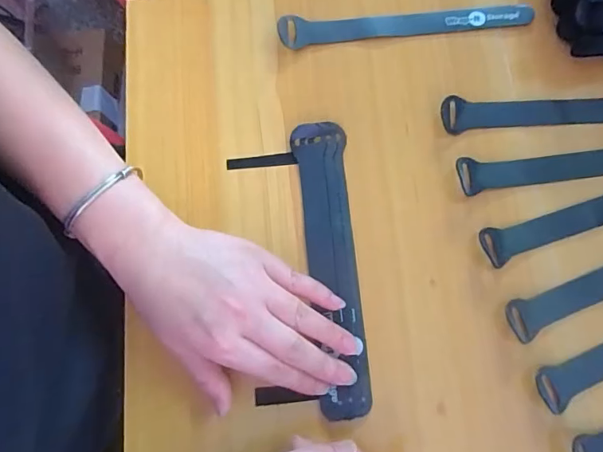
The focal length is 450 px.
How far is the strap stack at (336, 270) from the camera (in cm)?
31.1
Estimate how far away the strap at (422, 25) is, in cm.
35.2
